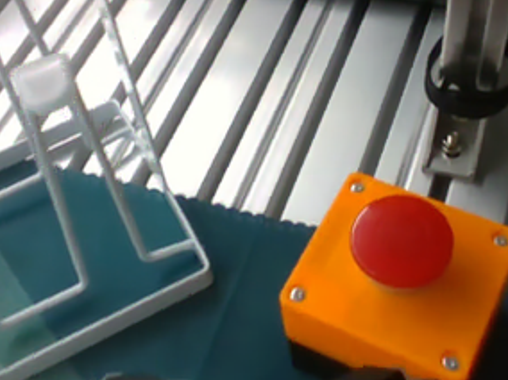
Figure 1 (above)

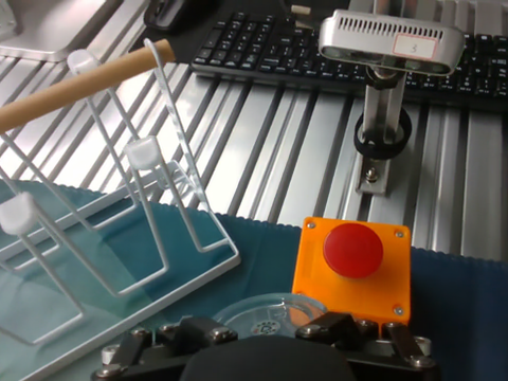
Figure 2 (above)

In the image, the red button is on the right.
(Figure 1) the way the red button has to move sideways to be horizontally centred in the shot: left.
